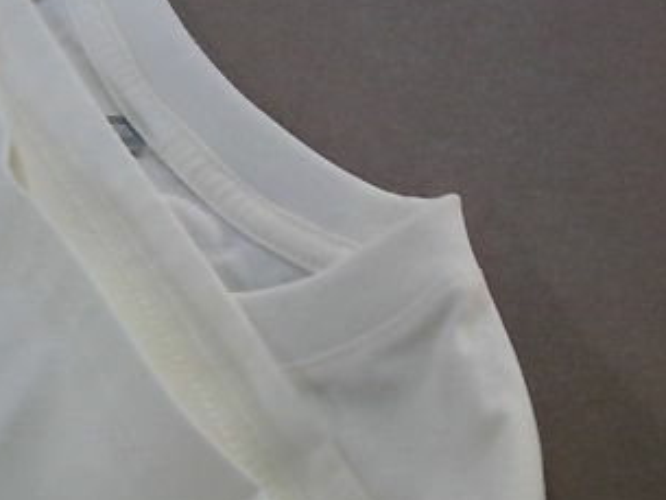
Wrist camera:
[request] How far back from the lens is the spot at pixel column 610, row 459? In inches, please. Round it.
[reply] 8 in
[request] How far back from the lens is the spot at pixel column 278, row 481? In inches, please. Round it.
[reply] 9 in
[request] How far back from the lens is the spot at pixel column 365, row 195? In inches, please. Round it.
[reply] 10 in
